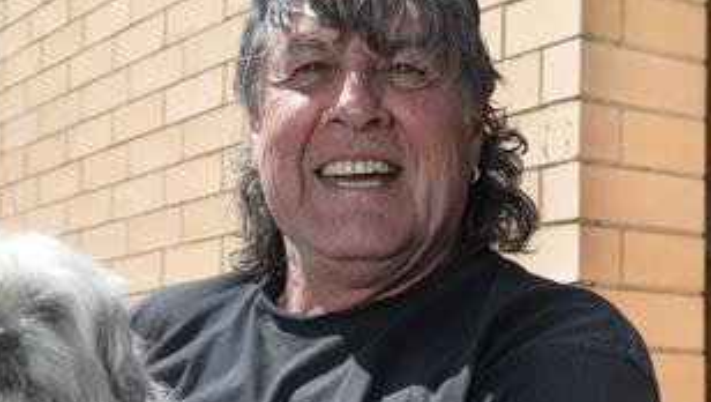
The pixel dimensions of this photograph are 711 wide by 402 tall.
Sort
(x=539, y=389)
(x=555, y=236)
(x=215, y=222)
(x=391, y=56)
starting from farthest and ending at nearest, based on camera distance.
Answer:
(x=215, y=222), (x=555, y=236), (x=391, y=56), (x=539, y=389)

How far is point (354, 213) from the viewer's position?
7.92ft

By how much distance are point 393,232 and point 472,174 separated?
0.23 m

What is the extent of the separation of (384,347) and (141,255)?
4.14m

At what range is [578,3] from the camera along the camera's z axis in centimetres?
407

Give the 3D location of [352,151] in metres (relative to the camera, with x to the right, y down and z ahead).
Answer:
(-0.01, -0.08, 2.41)

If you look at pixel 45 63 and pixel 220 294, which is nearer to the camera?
pixel 220 294

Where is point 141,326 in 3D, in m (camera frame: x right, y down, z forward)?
(-0.41, 0.24, 2.79)

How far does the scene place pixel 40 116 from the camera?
7343mm

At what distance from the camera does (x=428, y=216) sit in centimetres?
242

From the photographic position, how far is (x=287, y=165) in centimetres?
249

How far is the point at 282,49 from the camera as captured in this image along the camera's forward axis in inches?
97.2

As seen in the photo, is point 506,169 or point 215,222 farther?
point 215,222

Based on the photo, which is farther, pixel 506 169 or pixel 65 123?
pixel 65 123

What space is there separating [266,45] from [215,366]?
0.56 meters

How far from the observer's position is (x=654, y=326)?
4.14 m

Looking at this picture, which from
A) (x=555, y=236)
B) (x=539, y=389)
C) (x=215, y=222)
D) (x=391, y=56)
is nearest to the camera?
(x=539, y=389)

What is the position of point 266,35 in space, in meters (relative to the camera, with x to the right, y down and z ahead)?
(-0.15, -0.28, 2.51)

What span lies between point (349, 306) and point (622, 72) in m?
1.91

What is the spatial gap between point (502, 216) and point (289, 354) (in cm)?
47

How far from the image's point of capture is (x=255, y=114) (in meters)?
2.61

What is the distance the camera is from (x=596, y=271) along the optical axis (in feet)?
13.1

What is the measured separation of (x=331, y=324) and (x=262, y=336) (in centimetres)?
17
